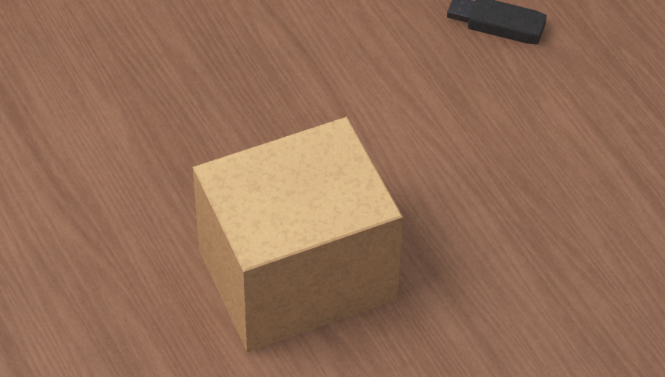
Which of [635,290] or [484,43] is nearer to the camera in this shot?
[635,290]

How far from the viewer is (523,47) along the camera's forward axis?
3.246ft

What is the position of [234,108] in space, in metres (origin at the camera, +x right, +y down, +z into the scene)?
(-0.049, -0.040, 0.963)

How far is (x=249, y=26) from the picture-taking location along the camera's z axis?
996mm

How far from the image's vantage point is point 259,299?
846 mm

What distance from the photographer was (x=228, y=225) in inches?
33.00

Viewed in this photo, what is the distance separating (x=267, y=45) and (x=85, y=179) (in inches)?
4.83

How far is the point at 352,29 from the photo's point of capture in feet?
3.266

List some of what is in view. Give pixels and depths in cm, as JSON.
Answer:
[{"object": "USB stick", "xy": [499, 19], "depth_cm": 98.8}]

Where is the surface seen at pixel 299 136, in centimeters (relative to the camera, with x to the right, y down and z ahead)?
(-1.5, -2.3, 86.8)

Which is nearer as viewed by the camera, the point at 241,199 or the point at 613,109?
the point at 241,199

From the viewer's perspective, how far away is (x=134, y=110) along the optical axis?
962 millimetres

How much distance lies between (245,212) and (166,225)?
0.287 feet

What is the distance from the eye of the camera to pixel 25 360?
0.873 meters

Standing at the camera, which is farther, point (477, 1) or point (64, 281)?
point (477, 1)

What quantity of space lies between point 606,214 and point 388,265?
0.123m

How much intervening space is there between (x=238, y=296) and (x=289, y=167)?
0.061 metres

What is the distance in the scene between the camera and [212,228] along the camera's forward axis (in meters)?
0.861
